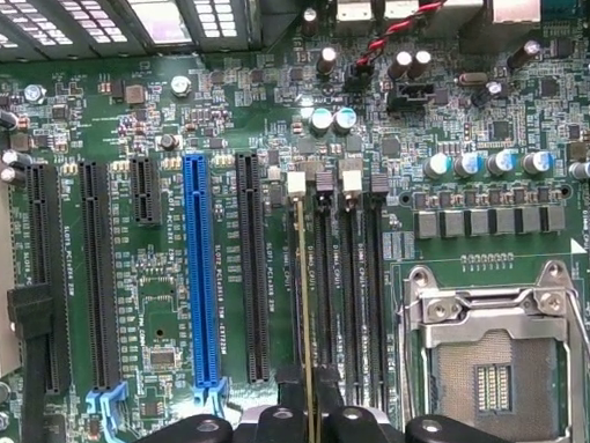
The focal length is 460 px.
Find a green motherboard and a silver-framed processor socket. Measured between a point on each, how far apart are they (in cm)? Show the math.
Green motherboard: at (147, 105), depth ~ 18.4 cm
Silver-framed processor socket: at (489, 376), depth ~ 18.5 cm
Difference in the image plane ~ 17.8 cm
Depth difference = 18.5 - 18.4 = 0.1 cm
Total distance = sqrt(difference in the image plane**2 + depth difference**2) = sqrt(17.8**2 + 0.1**2) = 17.8 cm
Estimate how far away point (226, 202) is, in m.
0.18
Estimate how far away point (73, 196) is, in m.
0.18
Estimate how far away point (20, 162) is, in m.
0.17
